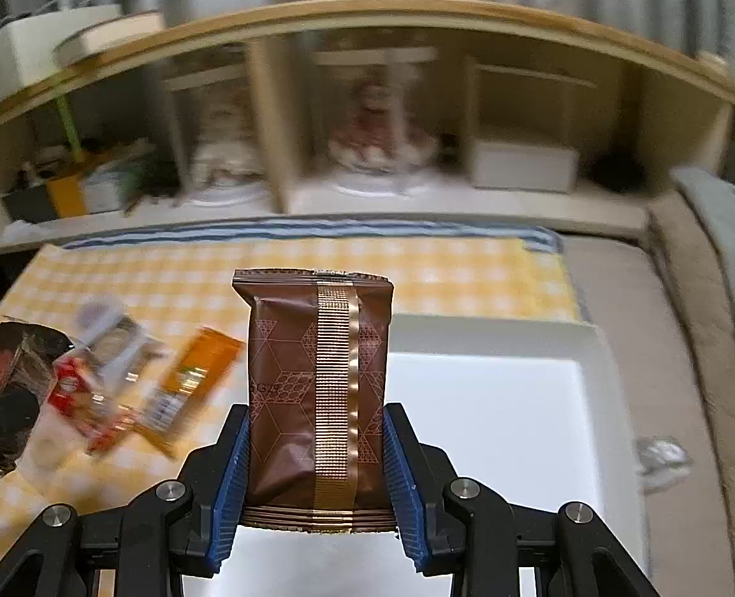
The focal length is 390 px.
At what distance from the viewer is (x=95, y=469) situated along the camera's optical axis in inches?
10.35

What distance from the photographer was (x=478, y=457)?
11.23 inches

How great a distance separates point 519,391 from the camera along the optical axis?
1.066 feet

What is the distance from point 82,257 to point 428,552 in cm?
59.8

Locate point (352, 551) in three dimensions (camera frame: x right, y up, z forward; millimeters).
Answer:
(-5, -177, 236)

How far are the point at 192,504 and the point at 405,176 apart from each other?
52.7 cm

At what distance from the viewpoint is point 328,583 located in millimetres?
218

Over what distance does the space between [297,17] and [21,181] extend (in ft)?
2.272

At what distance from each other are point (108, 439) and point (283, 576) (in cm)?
19.1

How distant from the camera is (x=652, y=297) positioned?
1.406 ft

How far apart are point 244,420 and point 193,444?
0.785 feet

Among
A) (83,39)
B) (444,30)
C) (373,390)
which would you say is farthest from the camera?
(444,30)

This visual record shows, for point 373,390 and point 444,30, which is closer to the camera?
point 373,390

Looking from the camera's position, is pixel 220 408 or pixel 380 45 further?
pixel 380 45

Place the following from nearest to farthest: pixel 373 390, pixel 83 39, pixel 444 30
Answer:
pixel 373 390, pixel 83 39, pixel 444 30

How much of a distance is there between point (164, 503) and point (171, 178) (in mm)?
703

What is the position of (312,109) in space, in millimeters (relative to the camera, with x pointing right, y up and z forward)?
(-75, 285, 543)

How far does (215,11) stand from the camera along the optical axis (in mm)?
544

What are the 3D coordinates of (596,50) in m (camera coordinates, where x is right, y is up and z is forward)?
(0.287, 0.295, 0.344)

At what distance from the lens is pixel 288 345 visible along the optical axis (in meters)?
0.104

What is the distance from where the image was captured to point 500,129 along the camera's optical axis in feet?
1.793

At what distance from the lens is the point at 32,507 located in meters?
0.222
